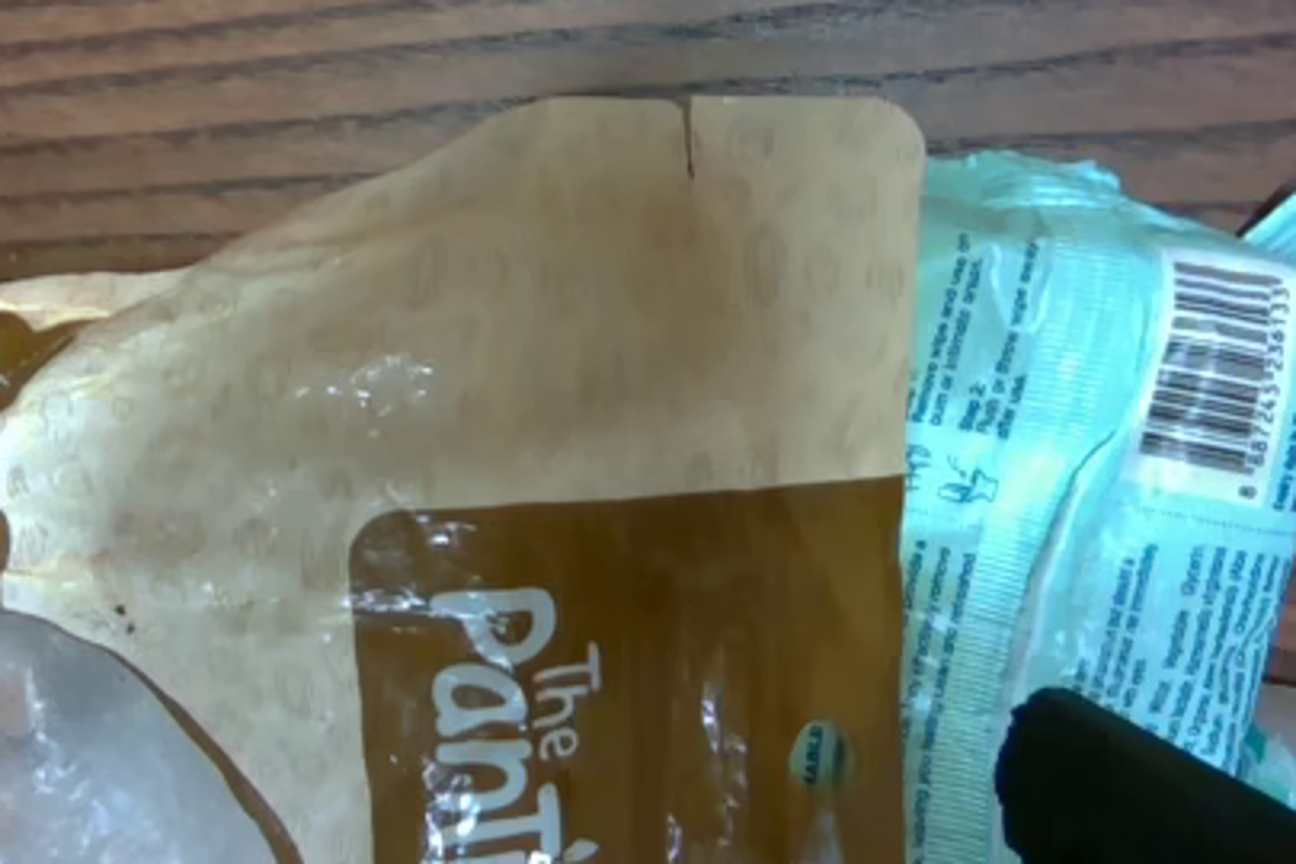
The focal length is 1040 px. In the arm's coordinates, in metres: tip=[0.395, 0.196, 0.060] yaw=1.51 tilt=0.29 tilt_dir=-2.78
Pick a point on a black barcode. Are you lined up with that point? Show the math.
Black barcode: pixel (1211, 395)
Going straight down, the gripper lands at: (530, 647)
Gap right in the image ≈ 0.078 m
Gap up in the image ≈ 0.027 m
Image right, in the arm's axes = (cos(yaw), sin(yaw)) = (cos(1.51), sin(1.51)) = (0.061, 0.998)
Image up, in the arm's axes = (-sin(yaw), cos(yaw)) = (-0.998, 0.061)
Move = gap right × image right + gap up × image up = 0.078 × (0.061, 0.998) + 0.027 × (-0.998, 0.061) = (-0.022, 0.079) m
New position = tip + move = (0.395, 0.196) + (-0.022, 0.079) = (0.373, 0.275) m
Distance to move = √((-0.022)² + 0.079²) = 0.082 m
Lined up (within 0.02 m)? 0.082 ≥ 0.02, so no
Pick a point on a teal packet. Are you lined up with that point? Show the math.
Teal packet: pixel (1140, 344)
Going straight down, the gripper lands at: (530, 647)
Gap right in the image ≈ 0.069 m
Gap up in the image ≈ 0.032 m
Image right, in the arm's axes = (cos(yaw), sin(yaw)) = (cos(1.51), sin(1.51)) = (0.061, 0.998)
Image up, in the arm's axes = (-sin(yaw), cos(yaw)) = (-0.998, 0.061)
Move = gap right × image right + gap up × image up = 0.069 × (0.061, 0.998) + 0.032 × (-0.998, 0.061) = (-0.028, 0.071) m
New position = tip + move = (0.395, 0.196) + (-0.028, 0.071) = (0.367, 0.267) m
Distance to move = √((-0.028)² + 0.071²) = 0.076 m
Lined up (within 0.02 m)? 0.076 ≥ 0.02, so no
